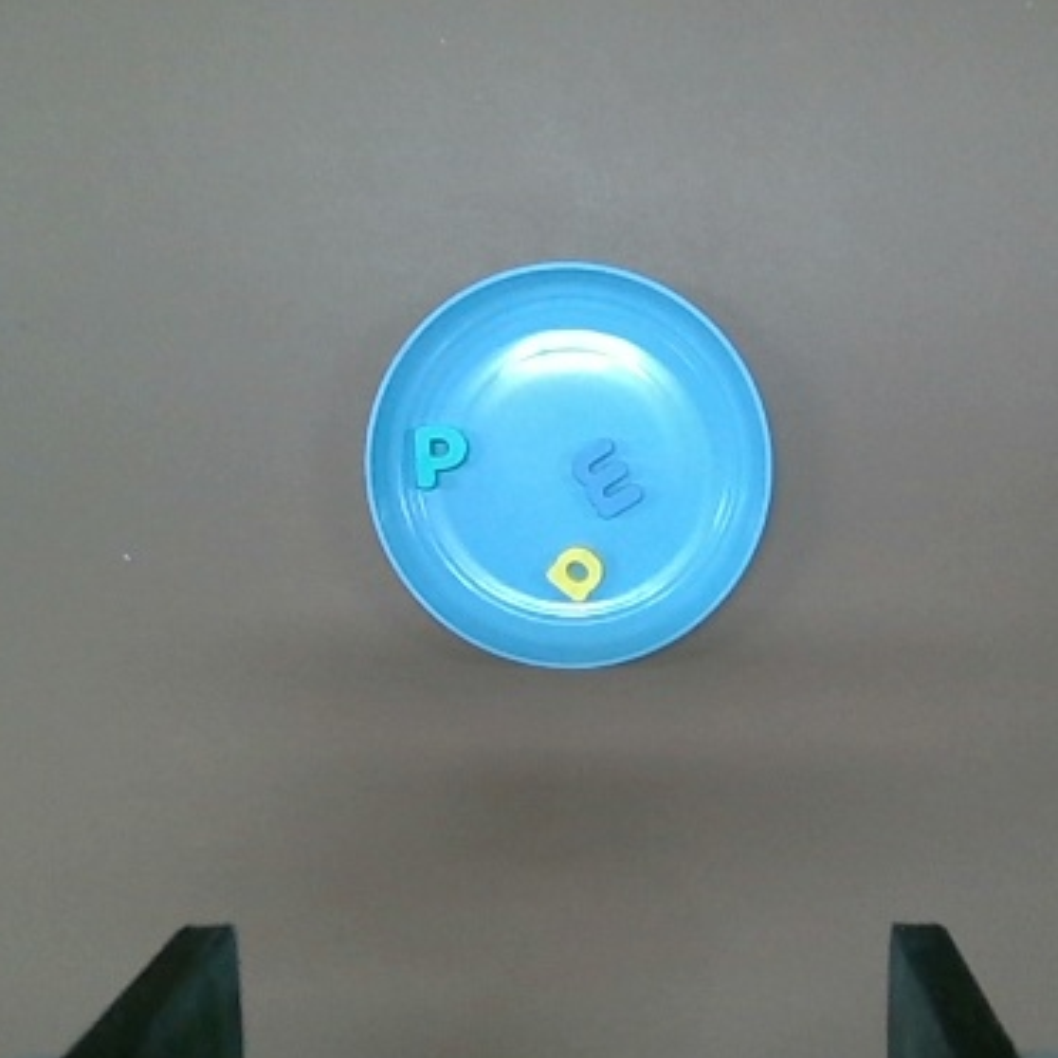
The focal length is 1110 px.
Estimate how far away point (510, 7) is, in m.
0.530
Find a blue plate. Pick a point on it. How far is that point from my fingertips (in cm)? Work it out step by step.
Where the fingertips would meet: at (568, 949), depth ~ 16.4 cm
Blue plate: at (567, 465), depth ~ 55.4 cm
Ahead = object depth - fingertip depth = 55.4 - 16.4 = 39.0 cm
Right of the fingertips ~ -2.5 cm
Down from the fingertips ~ -9.6 cm
Distance = sqrt(ahead**2 + right**2 + down**2) = sqrt(39.0**2 + (-2.5)**2 + (-9.6)**2) = 40.2 cm
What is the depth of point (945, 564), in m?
0.568
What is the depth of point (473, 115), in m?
0.536
